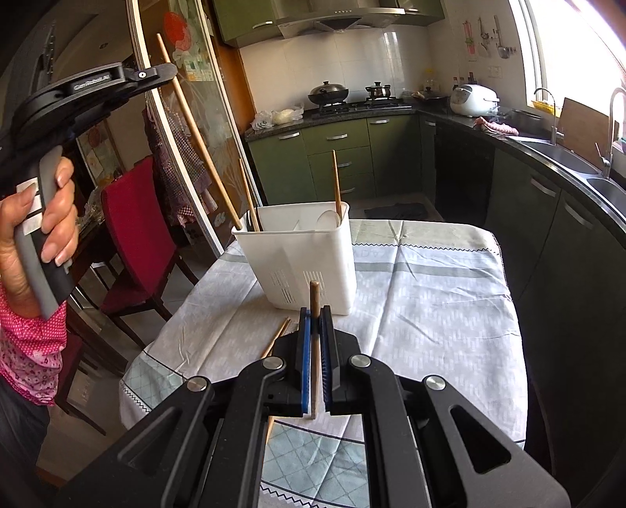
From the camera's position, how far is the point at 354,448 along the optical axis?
202 millimetres

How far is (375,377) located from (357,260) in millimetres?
378

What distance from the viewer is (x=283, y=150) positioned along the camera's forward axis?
1621 millimetres

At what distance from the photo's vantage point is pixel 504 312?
269mm

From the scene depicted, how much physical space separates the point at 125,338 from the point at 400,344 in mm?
1955

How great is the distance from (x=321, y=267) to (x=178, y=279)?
184.0 centimetres

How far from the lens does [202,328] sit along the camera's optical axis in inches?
15.30

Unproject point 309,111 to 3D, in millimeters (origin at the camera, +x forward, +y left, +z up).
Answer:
(1804, 10, 1266)

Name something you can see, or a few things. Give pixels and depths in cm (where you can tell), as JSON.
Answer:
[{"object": "cloth-covered table", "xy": [430, 293], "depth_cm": 34.0}, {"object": "white spoon", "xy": [328, 219], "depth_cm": 27.2}, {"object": "glass sliding door", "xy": [175, 117]}, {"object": "red chair", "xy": [133, 234], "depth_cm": 86.5}]

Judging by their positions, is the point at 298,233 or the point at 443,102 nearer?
the point at 298,233

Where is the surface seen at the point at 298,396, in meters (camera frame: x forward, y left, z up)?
(0.067, 0.004, -0.044)

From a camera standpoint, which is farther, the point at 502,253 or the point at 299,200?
the point at 299,200

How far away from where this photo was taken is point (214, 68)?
1.114 m

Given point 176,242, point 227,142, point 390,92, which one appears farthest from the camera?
point 176,242

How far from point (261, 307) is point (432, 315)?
0.275 metres

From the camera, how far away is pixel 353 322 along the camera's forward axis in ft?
1.108

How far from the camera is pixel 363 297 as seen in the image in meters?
0.370

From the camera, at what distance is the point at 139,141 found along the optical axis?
76.99 inches
